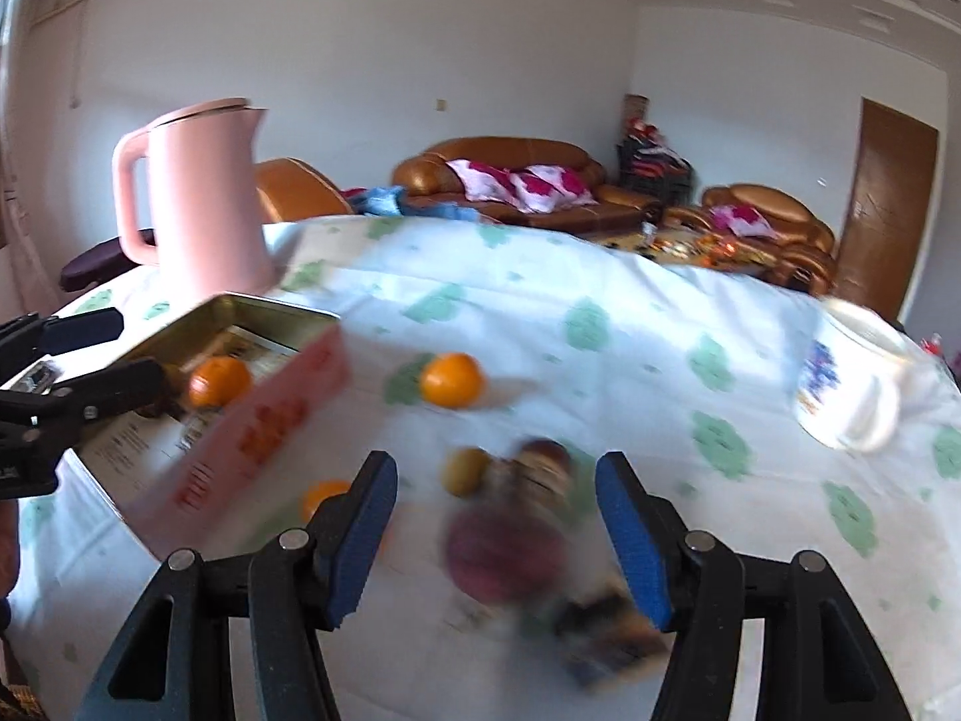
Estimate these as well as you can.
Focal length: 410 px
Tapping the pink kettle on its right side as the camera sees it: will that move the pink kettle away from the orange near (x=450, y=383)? yes
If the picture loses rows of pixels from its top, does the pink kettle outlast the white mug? no
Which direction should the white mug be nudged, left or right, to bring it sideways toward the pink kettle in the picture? left
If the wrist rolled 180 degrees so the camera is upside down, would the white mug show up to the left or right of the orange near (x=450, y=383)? left
